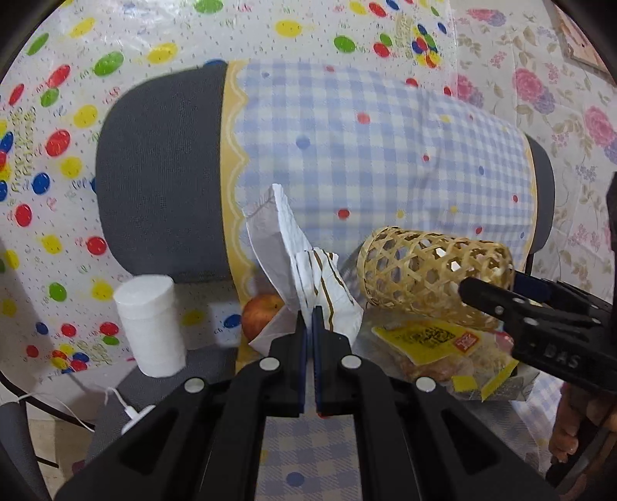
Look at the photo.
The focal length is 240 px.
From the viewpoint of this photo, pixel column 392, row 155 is 24.2 cm away.
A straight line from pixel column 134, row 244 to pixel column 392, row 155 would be 32.0 cm long.
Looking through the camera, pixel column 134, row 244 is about 22.7 cm away.
